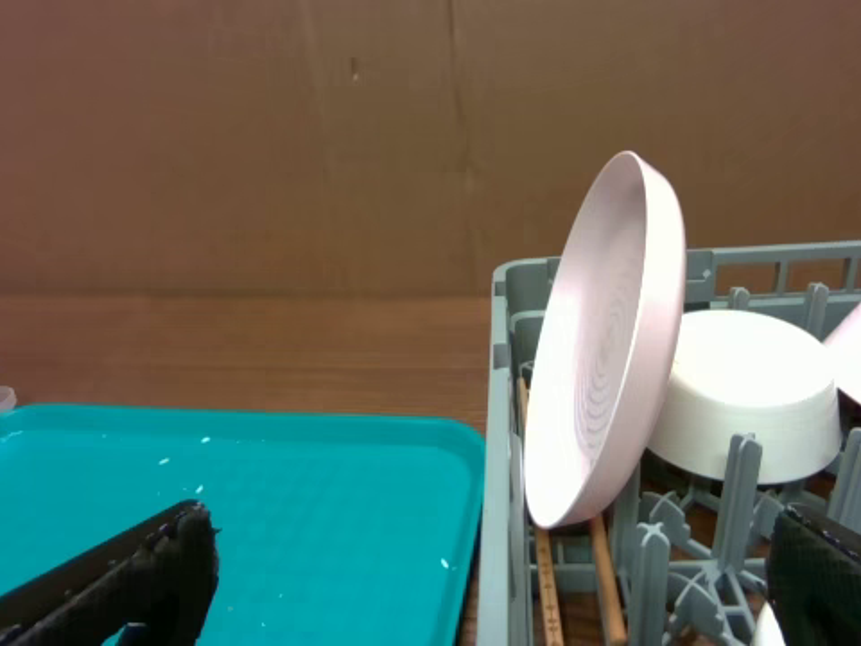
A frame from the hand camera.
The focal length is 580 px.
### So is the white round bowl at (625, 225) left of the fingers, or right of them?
Right

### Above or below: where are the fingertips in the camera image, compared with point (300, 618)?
Above

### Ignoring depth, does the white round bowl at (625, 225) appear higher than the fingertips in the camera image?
Yes

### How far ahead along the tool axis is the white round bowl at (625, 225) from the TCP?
23.0 cm

